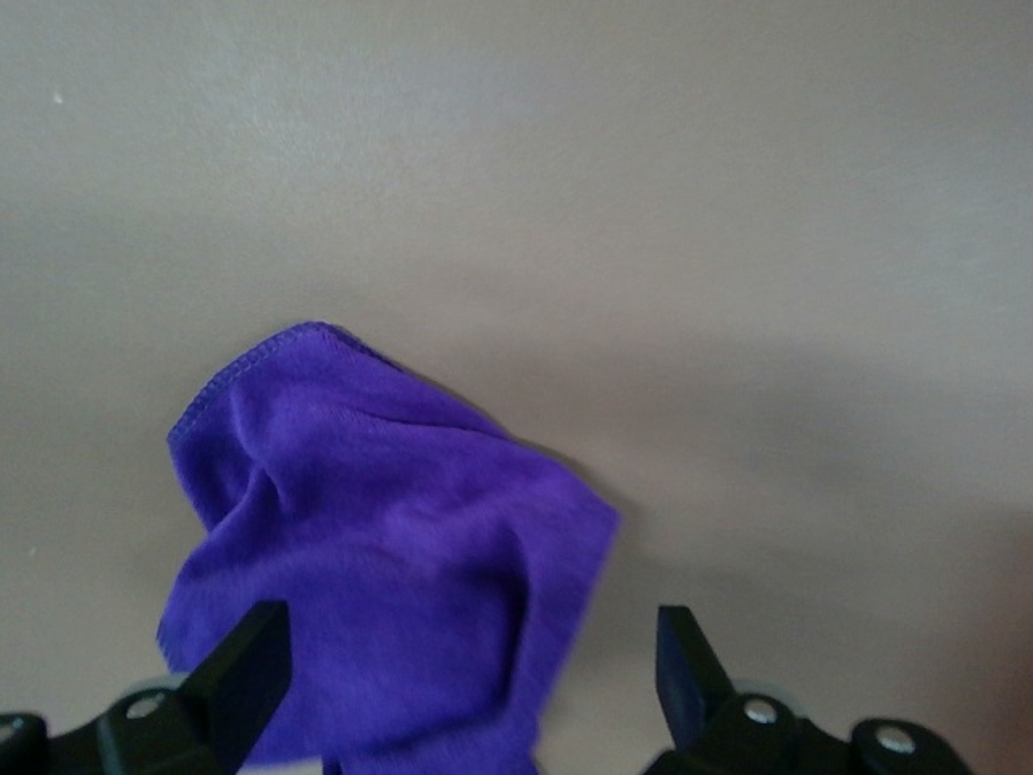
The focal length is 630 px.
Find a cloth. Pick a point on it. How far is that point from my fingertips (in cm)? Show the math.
Where the fingertips would meet: pixel (479, 617), depth ~ 16.4 cm
Cloth: pixel (431, 549), depth ~ 20.8 cm
Ahead = object depth - fingertip depth = 20.8 - 16.4 = 4.4 cm
Right of the fingertips ~ -1.9 cm
Down from the fingertips ~ -0.7 cm
Total distance = sqrt(ahead**2 + right**2 + down**2) = sqrt(4.4**2 + (-1.9)**2 + (-0.7)**2) = 4.8 cm
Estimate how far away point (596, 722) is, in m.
0.247
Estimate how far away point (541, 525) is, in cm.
20.0
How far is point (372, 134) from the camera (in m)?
0.204
